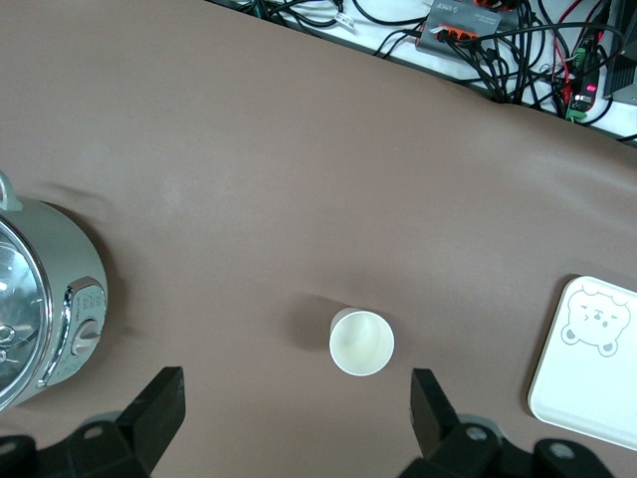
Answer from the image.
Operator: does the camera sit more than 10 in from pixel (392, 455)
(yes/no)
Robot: Yes.
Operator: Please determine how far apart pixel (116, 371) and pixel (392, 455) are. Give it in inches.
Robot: Approx. 16 in.
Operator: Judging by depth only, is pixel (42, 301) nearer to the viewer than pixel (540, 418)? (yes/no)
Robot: Yes.
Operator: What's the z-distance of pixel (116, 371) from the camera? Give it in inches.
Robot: Approx. 20 in.
